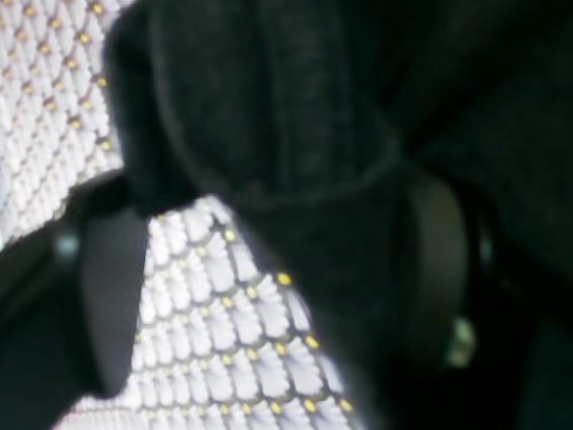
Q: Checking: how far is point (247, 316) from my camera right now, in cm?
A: It's 25 cm away.
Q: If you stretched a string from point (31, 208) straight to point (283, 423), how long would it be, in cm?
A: About 34 cm.
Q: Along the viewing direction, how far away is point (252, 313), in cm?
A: Looks like 25 cm.
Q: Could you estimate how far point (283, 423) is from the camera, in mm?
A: Close to 260 mm.
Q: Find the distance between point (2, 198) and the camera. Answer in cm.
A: Estimated at 55 cm.
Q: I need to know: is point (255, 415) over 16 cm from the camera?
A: Yes
